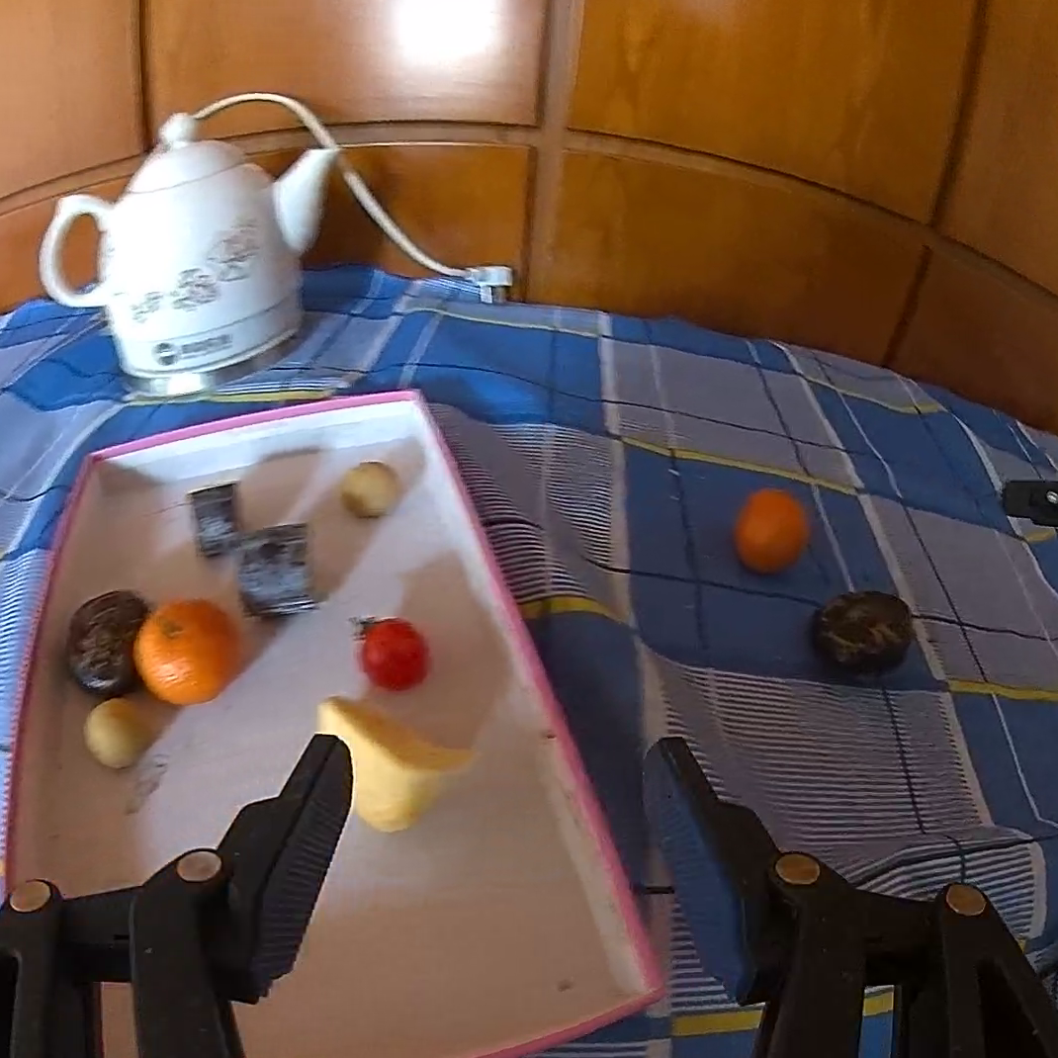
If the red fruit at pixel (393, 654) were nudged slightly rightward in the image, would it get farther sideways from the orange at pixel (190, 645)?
yes
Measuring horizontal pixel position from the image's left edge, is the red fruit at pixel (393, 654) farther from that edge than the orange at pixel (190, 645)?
yes
